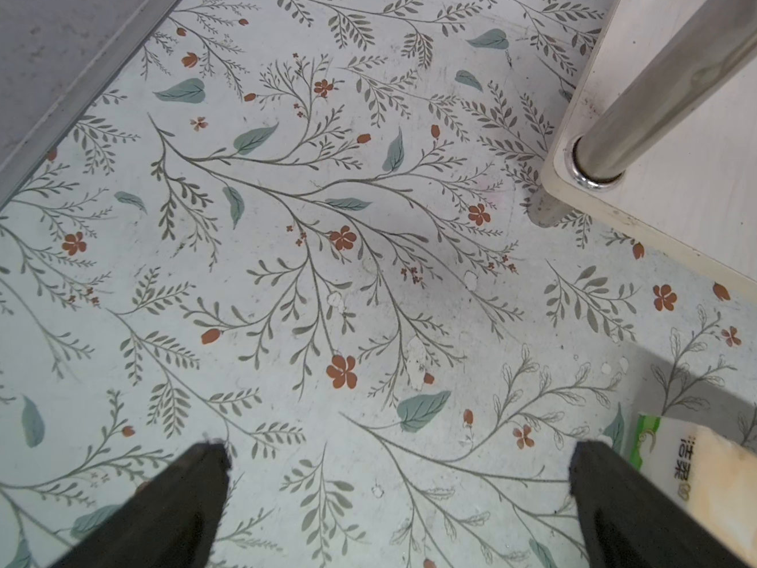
Query: In camera terms, does the TCP go up or down to point at the white box at (749, 499)?
Result: down
Query: Is the white box at (749, 499) sitting left or right of the fingertips?
Result: right
Query: How far should I advance the hand so its fingertips are level with the white box at (749, 499) (centimetres)?
Result: 3.7
